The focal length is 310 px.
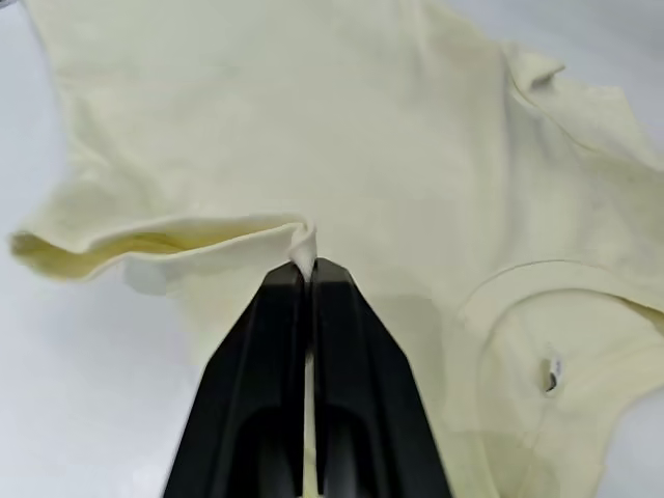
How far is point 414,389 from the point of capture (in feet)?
0.191

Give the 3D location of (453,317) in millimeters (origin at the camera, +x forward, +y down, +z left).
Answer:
(165, 29, -65)

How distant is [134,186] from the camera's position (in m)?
0.165

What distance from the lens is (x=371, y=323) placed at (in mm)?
67

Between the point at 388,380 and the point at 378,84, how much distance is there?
259mm

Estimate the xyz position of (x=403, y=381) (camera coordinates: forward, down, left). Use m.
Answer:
(0.059, 0.022, -0.013)

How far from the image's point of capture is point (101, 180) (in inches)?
6.35

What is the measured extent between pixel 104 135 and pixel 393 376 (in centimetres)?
21.3

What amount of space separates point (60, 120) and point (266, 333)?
222mm

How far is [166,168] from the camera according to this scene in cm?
17.9

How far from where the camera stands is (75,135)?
0.180m

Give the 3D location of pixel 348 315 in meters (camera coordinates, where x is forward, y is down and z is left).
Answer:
(0.068, 0.011, -0.004)

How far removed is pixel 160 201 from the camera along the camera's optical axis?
0.160 m

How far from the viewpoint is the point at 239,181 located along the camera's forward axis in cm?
18.1

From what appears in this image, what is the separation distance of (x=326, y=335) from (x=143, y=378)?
4.30 inches

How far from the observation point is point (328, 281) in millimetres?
78

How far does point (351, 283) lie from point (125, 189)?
146 millimetres
